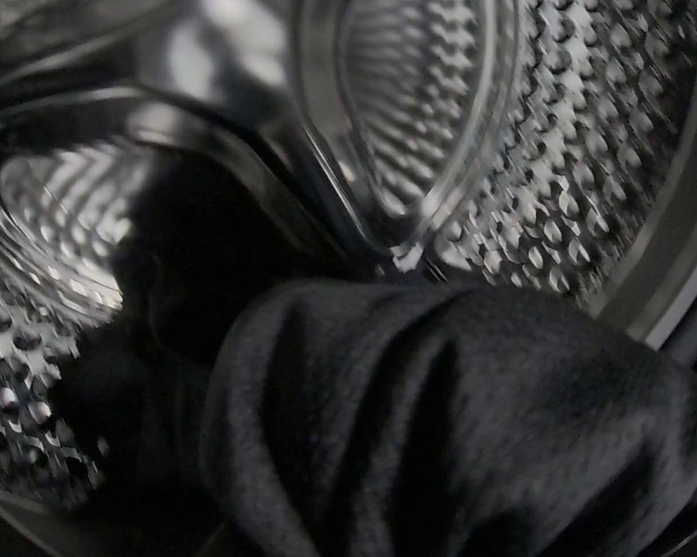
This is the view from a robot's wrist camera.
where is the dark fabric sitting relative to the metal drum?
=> The dark fabric is inside the metal drum.
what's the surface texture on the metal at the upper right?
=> It's covered in rows of small raised bumps or dimples.
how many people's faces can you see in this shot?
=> None.
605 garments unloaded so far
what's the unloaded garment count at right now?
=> 605 garments have been unloaded so far.
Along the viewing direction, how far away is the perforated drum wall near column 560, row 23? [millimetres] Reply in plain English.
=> The camera depth at the perforated drum wall near column 560, row 23 is 154mm.
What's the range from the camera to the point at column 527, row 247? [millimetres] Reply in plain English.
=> The range from the camera to the point at column 527, row 247 is 245mm.
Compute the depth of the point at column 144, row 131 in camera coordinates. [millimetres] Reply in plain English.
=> The point at column 144, row 131 lies at roughly 159mm from the camera.
